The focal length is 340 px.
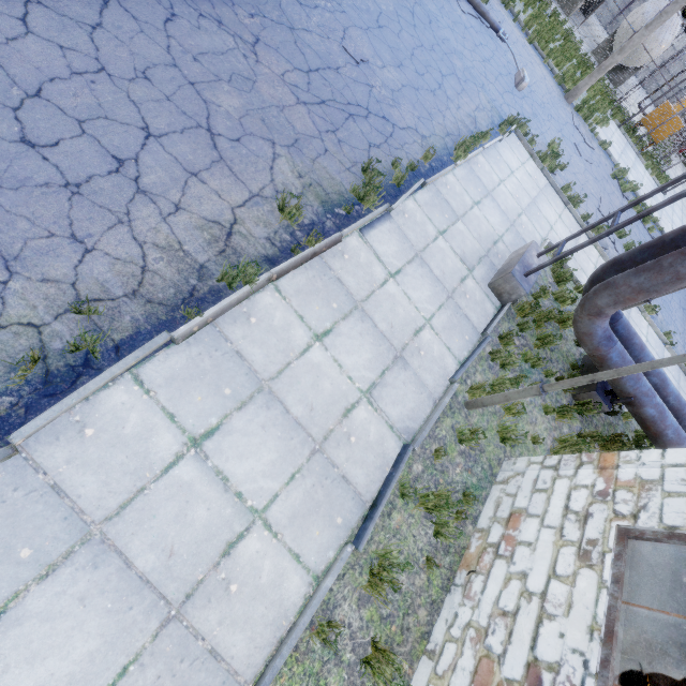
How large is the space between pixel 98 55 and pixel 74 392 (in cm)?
441

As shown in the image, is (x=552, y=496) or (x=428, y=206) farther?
(x=428, y=206)

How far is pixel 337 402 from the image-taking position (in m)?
4.54

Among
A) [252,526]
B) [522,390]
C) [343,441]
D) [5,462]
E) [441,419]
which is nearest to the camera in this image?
[5,462]

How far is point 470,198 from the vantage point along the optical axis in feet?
26.9

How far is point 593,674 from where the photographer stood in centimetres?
291

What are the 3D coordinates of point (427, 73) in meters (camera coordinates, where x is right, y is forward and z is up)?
(2.27, 9.24, 7.26)

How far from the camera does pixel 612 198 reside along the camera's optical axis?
14.6m

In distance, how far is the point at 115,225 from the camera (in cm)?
383

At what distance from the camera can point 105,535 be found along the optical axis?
296 centimetres

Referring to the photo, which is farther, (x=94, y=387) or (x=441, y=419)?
(x=441, y=419)

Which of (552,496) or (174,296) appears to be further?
(552,496)

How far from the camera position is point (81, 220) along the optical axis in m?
3.67

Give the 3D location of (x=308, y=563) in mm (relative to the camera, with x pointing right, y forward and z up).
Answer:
(-378, 3719, -2388)

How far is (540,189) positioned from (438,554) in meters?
11.0

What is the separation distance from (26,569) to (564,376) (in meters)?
8.65

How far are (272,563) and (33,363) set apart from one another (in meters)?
2.96

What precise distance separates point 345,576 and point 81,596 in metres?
2.48

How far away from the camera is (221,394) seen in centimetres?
382

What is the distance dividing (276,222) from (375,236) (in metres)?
1.81

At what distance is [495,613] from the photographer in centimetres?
386

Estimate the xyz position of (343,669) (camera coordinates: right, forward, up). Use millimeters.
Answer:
(6, 3561, -3388)

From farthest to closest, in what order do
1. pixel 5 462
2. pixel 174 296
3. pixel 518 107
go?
pixel 518 107 > pixel 174 296 > pixel 5 462
